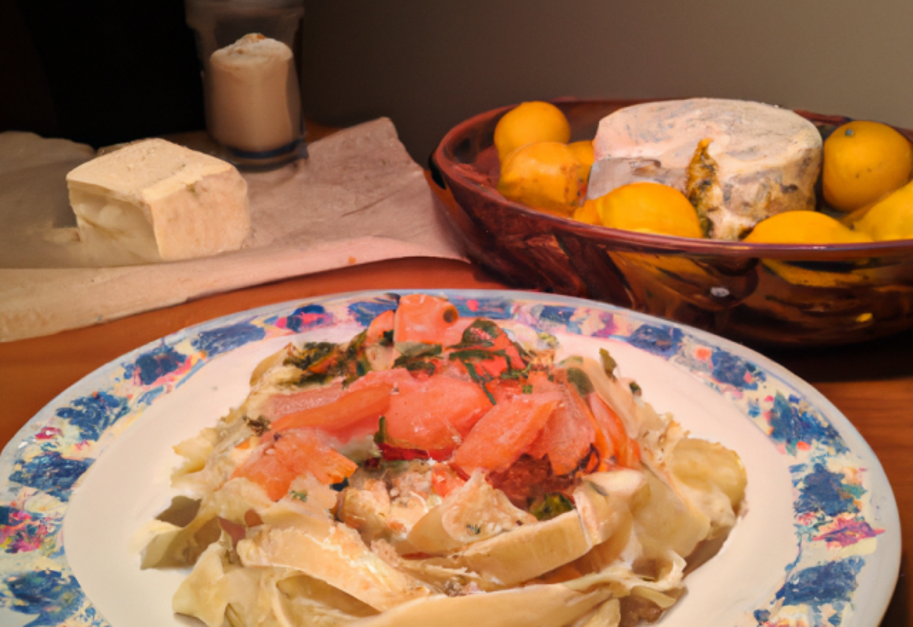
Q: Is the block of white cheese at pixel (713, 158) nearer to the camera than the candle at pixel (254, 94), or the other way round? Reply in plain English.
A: Of the candle at pixel (254, 94) and the block of white cheese at pixel (713, 158), nearest the camera position is the block of white cheese.
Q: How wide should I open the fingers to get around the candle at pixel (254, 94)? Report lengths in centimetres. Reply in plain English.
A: Width-wise, the candle at pixel (254, 94) comes in at 6.9 cm.
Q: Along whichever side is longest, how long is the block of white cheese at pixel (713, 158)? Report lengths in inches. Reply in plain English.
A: The true length of the block of white cheese at pixel (713, 158), not its pixel size, is 4.8 in.
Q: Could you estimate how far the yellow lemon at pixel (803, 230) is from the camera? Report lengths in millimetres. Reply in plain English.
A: The distance from the camera to the yellow lemon at pixel (803, 230) is 498 mm.
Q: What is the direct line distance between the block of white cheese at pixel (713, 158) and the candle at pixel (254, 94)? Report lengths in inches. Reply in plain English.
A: The actual distance between the block of white cheese at pixel (713, 158) and the candle at pixel (254, 94) is close to 15.6 in.
